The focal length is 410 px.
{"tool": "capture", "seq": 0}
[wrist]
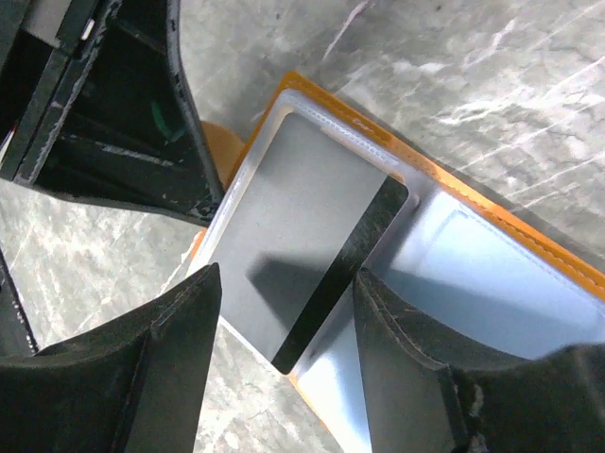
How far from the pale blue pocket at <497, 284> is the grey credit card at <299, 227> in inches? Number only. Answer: 2.7
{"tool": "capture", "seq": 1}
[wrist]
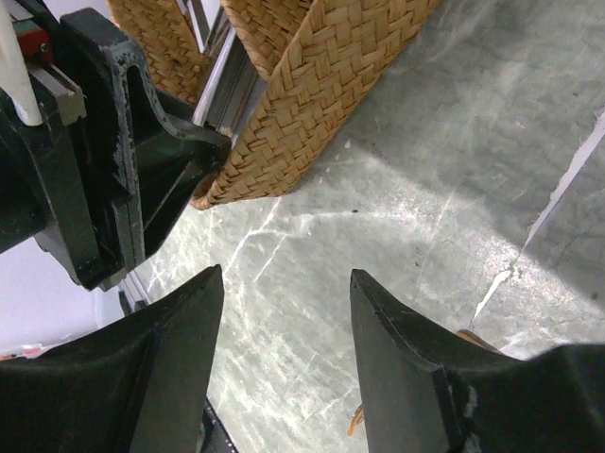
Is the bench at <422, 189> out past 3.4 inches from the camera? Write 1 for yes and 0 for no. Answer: 1
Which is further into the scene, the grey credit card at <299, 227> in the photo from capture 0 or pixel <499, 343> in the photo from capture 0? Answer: grey credit card at <299, 227> in the photo from capture 0
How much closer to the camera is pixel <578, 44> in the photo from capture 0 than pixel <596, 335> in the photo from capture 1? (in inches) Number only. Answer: 1.0
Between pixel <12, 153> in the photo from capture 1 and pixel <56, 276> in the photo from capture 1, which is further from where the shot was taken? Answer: pixel <56, 276> in the photo from capture 1
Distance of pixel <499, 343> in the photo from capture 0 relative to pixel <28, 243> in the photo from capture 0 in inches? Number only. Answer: 13.4
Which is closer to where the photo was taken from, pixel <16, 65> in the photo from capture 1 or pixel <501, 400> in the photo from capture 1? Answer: pixel <501, 400> in the photo from capture 1
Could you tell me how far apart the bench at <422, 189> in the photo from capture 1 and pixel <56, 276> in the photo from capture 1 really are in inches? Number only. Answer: 26.6
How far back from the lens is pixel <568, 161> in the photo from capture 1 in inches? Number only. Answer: 5.7
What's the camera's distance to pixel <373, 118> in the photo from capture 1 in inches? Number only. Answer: 8.1
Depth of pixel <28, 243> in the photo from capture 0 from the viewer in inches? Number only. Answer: 12.6
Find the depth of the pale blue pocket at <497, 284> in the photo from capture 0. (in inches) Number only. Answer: 4.9
